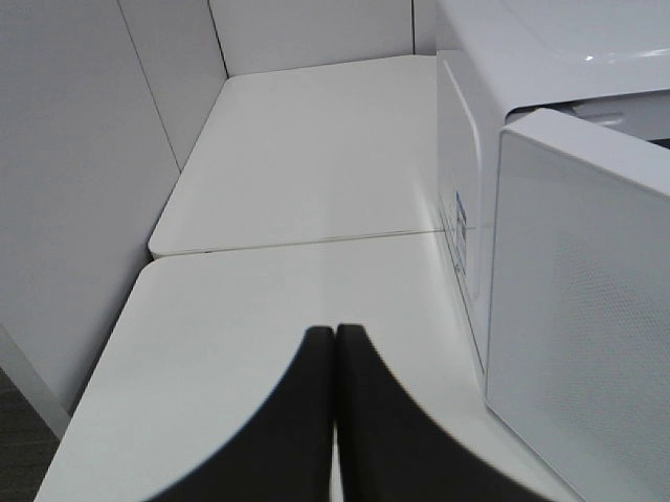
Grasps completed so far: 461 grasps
Prompt: Let me know the depth of the point seen at 576,315. In meters, please. Tell me briefly.
Response: About 0.289 m from the camera.

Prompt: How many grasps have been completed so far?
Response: 461 grasps

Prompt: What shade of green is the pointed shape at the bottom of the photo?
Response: Black

Prompt: Compute the depth of the wall panel seen at 63,157 in camera coordinates. In meters, please. Tell me briefly.
Response: 0.528 m from the camera.

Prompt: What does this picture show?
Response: A close view of plain white and grey panels, with part of a white box-like unit on the right and a dark pointed shape at the bottom.

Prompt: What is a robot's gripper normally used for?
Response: Grasping and holding objects

